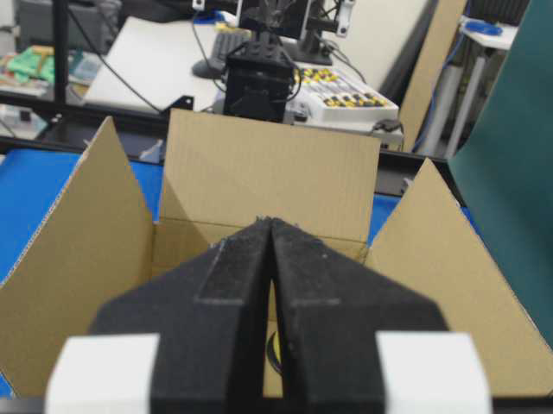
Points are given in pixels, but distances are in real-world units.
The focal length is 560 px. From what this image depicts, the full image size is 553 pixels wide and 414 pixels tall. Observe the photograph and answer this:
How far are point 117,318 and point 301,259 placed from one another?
41 mm

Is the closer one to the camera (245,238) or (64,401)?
(64,401)

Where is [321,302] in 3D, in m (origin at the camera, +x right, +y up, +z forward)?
(0.008, -0.014, 0.093)

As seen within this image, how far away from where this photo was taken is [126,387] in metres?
0.078

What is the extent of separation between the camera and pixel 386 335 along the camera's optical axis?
84mm

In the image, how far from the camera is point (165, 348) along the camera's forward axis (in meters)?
0.083

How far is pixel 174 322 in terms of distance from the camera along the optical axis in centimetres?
9.1

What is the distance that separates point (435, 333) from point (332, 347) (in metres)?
0.016

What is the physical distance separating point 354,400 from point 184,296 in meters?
0.038

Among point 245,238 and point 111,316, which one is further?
point 245,238

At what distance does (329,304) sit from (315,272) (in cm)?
1.6

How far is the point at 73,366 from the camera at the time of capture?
79 millimetres

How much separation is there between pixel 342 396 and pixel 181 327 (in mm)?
28

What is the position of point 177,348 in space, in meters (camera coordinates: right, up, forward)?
(-0.014, -0.020, 0.083)

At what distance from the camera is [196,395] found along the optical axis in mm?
75

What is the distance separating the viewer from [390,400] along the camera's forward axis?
78mm

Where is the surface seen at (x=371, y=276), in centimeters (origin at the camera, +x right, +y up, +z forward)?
(1.9, -1.2, 11.0)

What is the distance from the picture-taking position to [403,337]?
0.273 feet

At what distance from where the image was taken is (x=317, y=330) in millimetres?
86

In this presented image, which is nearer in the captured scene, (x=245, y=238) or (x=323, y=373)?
(x=323, y=373)
